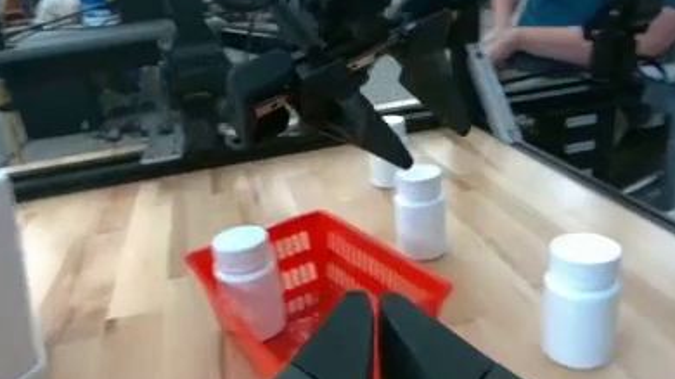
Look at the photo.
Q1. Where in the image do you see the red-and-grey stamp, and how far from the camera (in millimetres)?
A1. I don't see the red-and-grey stamp anywhere in the frame.

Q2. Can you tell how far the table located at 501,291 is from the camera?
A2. ~417 mm

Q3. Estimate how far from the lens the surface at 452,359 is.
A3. ~75 mm

